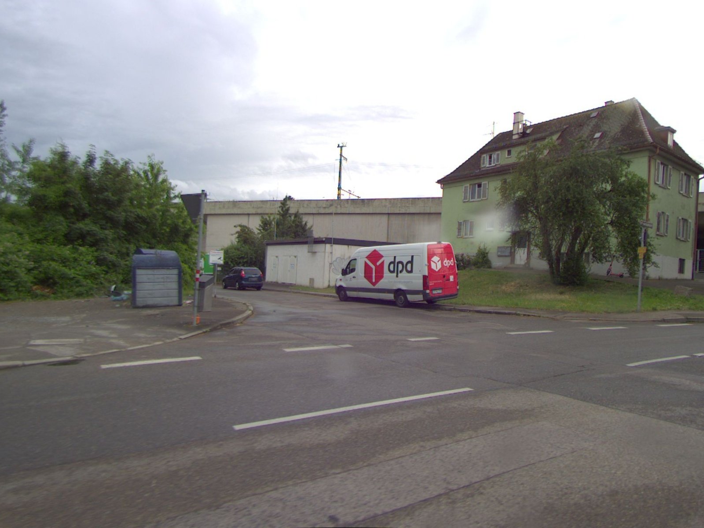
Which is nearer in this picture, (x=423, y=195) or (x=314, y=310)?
(x=314, y=310)

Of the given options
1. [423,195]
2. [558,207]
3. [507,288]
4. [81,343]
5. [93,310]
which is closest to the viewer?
[81,343]

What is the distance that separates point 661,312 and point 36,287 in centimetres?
2231

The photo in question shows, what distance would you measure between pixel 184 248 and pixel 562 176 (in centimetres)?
1996

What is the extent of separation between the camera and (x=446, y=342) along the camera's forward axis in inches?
344

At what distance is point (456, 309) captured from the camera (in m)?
16.1

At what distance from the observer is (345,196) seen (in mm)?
55029

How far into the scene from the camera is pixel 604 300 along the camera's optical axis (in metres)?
17.3

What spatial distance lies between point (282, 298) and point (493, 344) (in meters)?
12.0

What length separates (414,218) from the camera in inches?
2043

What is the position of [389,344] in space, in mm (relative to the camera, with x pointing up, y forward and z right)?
(-1543, 8589, 742)

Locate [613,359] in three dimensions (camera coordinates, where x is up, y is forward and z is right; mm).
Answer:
(-1607, 7590, 4564)

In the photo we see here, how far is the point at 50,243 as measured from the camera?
17.9m

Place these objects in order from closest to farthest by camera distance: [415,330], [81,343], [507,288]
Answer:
[81,343], [415,330], [507,288]

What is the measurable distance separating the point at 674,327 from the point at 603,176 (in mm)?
12903

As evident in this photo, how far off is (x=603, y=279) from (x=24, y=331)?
24261 mm

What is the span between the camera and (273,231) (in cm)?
4043

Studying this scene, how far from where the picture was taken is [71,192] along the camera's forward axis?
19198mm

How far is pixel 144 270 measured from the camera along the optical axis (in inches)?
547

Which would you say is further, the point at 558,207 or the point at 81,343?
the point at 558,207

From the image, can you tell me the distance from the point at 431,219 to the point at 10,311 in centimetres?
4396

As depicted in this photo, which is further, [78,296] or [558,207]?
[558,207]

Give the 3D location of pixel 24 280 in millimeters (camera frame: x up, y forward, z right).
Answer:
(-570, 15755, -11985)
